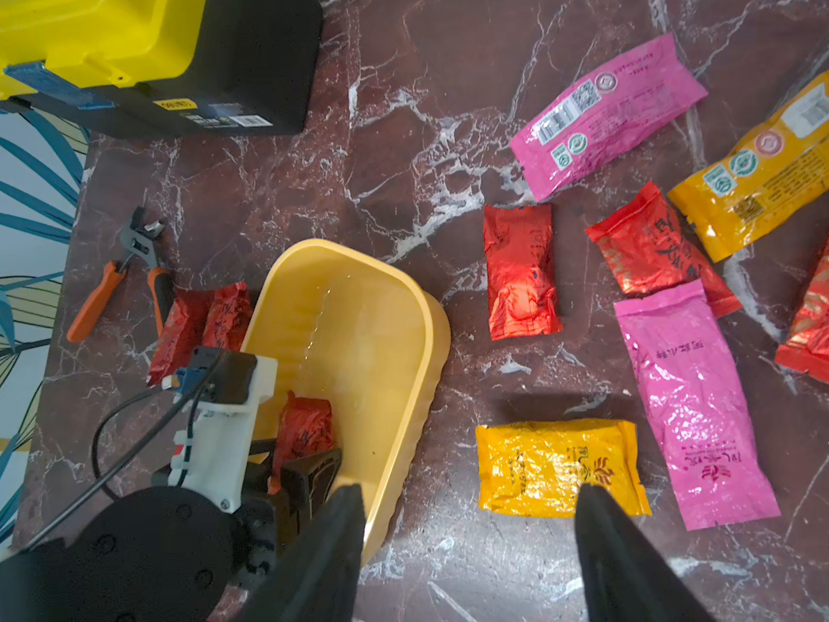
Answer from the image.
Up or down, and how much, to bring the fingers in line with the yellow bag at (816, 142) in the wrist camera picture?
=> 2.0 inches up.
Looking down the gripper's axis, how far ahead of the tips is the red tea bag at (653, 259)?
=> 7.0 inches.
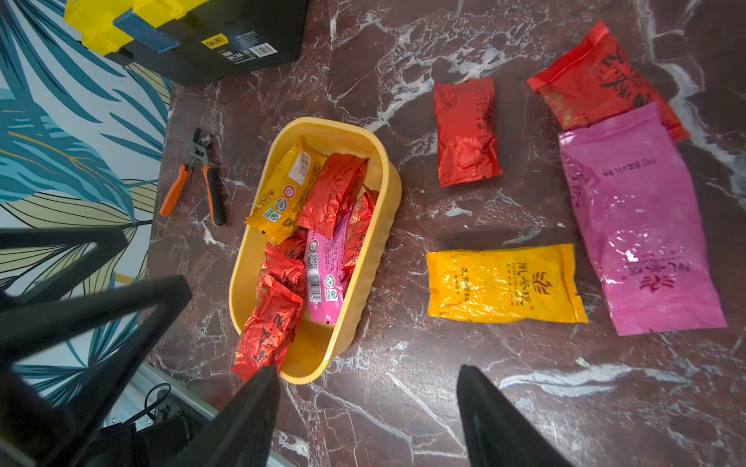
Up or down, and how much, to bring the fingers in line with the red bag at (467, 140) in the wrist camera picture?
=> 2.0 inches up.
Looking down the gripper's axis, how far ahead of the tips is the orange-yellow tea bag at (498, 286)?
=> 4.1 inches.
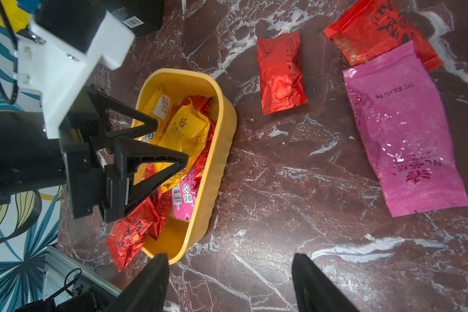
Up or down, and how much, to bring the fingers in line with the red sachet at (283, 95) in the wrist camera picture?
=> 2.1 inches up.
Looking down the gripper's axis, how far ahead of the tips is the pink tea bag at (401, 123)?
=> 3.6 inches.
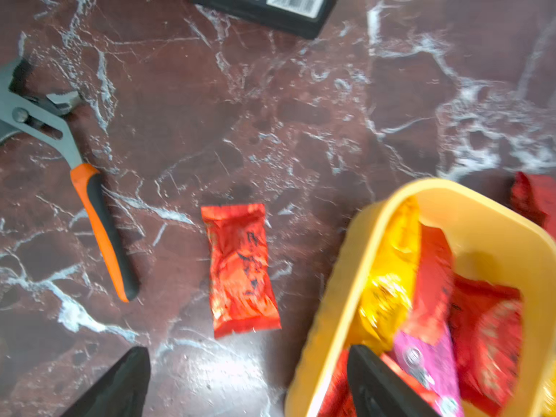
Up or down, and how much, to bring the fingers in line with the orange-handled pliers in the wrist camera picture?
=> 2.7 inches up.
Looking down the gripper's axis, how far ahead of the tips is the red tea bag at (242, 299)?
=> 3.1 inches.
